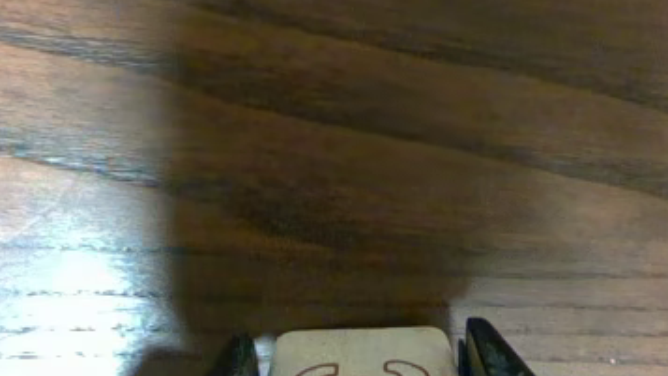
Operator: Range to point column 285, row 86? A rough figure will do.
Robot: about 10 cm
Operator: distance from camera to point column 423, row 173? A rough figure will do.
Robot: about 10 cm
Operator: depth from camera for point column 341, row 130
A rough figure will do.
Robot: about 10 cm
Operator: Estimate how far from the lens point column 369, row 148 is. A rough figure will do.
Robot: about 10 cm
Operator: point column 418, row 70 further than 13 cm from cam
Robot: no
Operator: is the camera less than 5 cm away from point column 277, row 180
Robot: no
